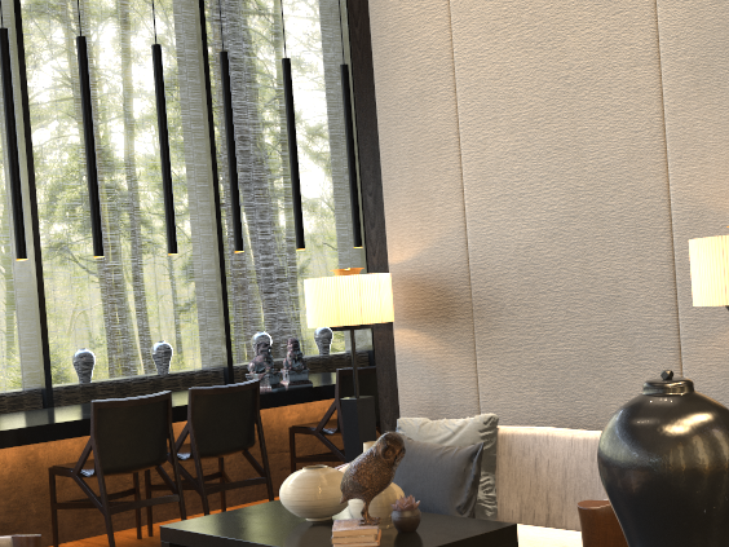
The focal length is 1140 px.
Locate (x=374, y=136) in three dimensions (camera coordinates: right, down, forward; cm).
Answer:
(4, -61, 516)

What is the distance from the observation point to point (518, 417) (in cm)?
461

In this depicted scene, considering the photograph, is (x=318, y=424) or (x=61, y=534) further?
(x=318, y=424)

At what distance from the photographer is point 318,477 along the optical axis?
3571 millimetres

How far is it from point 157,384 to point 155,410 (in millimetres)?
2439

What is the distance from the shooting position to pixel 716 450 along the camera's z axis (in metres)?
2.27

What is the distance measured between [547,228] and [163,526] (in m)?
1.86

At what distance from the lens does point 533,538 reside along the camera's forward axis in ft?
12.8

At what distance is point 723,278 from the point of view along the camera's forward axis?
3.44m

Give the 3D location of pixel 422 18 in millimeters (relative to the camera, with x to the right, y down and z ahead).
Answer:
(242, -1075, 4913)

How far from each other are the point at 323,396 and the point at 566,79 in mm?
3292

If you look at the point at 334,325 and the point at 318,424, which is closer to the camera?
the point at 334,325

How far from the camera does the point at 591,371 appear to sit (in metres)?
4.34

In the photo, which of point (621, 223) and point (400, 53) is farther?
point (400, 53)

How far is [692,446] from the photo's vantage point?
7.45ft

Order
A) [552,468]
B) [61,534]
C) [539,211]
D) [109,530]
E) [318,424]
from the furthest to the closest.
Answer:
[318,424]
[61,534]
[109,530]
[539,211]
[552,468]

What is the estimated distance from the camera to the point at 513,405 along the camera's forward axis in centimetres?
463

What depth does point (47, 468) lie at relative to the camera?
20.3ft

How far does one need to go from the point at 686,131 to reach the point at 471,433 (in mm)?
1334

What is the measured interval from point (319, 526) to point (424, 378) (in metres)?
1.56

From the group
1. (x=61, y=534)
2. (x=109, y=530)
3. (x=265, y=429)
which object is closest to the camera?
(x=109, y=530)

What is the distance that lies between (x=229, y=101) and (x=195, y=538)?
415 cm

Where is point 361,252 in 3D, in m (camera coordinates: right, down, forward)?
(-0.03, -0.17, 9.61)
